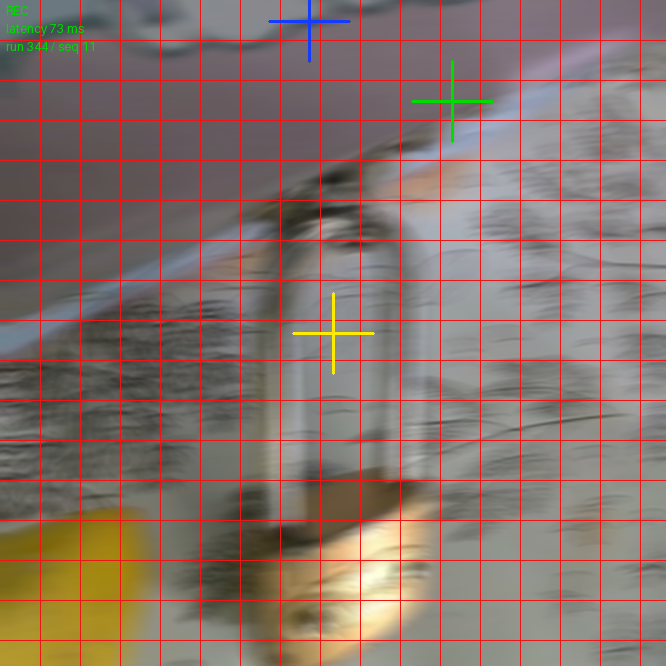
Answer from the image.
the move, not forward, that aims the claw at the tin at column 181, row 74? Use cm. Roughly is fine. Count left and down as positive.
[2, -6]

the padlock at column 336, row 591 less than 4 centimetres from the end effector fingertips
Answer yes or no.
yes

